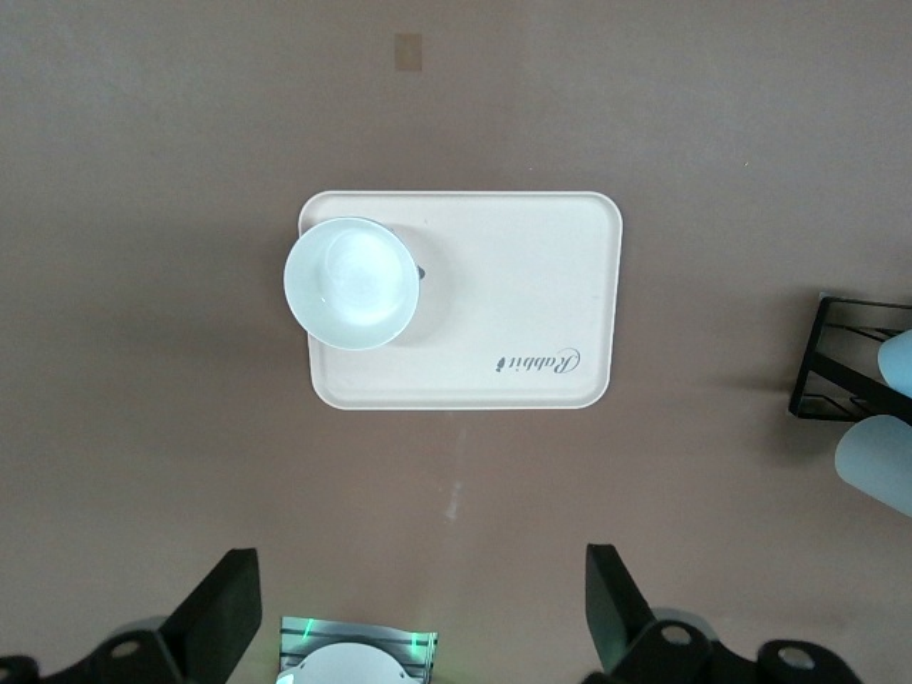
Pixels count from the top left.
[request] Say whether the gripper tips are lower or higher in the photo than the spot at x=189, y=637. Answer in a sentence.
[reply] The gripper tips are higher in the photo.
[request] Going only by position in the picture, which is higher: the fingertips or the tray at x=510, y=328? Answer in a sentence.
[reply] In the picture, the tray at x=510, y=328 appears higher than the fingertips.
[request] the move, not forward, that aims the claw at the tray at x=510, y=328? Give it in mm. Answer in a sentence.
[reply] Translate 61 mm right and 47 mm up.
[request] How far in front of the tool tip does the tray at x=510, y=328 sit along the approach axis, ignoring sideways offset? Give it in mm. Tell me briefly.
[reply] About 404 mm along the axis.
